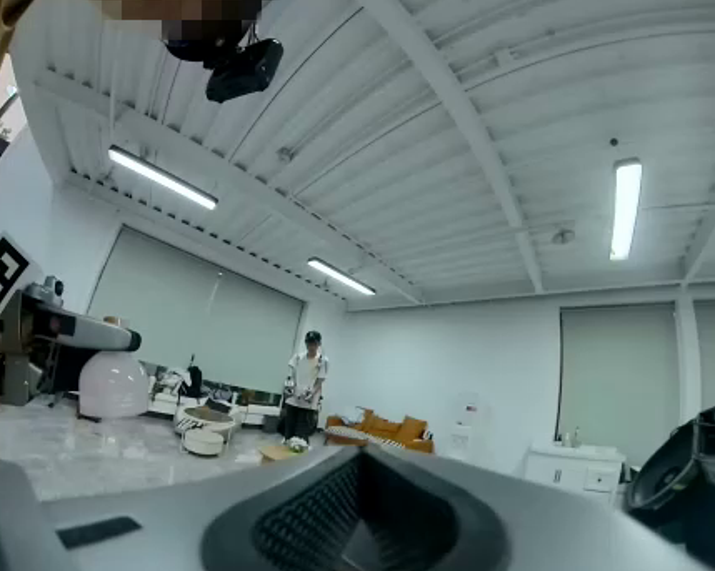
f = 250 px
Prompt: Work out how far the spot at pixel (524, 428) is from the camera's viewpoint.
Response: 93.9 inches

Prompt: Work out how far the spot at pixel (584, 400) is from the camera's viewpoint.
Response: 83.7 inches

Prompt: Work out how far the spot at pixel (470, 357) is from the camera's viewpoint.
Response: 128.3 inches

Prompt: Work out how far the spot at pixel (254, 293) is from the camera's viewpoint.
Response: 168.5 inches

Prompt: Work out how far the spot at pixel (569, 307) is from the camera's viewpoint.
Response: 103.7 inches

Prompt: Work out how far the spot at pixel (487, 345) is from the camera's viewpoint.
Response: 124.6 inches

